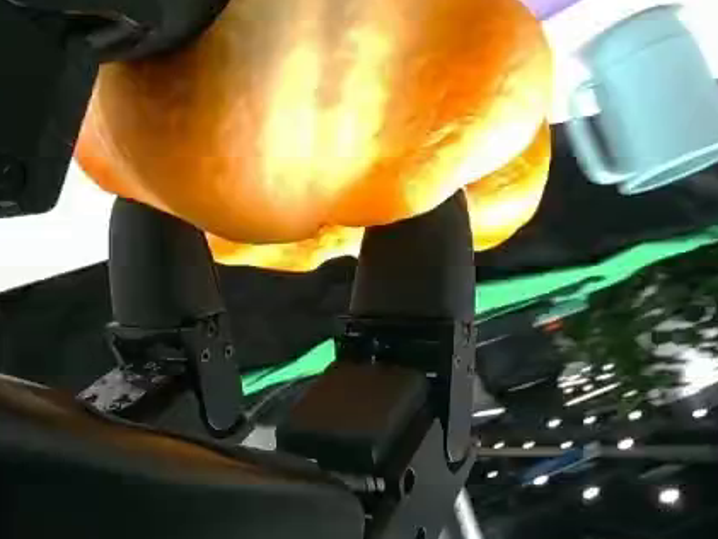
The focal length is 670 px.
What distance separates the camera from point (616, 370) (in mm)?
4061

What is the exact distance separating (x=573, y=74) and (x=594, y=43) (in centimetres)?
3.6

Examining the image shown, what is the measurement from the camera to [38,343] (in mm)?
766

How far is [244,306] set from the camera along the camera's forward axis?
829 millimetres

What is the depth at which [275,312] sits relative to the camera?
836mm

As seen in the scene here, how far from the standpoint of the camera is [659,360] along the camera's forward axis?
408.5 centimetres

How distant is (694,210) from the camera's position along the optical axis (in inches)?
38.00

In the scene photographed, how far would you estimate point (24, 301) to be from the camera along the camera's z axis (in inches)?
30.17

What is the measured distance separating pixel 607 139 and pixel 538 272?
48.6 cm

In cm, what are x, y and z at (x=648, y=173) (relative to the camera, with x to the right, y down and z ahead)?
(18.3, -6.1, 42.4)

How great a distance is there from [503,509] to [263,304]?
469.5 cm

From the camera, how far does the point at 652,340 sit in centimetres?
406.0

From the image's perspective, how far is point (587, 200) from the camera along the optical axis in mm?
933

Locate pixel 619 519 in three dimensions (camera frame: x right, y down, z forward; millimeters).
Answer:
(2082, 1995, 5123)

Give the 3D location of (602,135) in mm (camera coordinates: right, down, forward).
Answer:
(162, -88, 448)
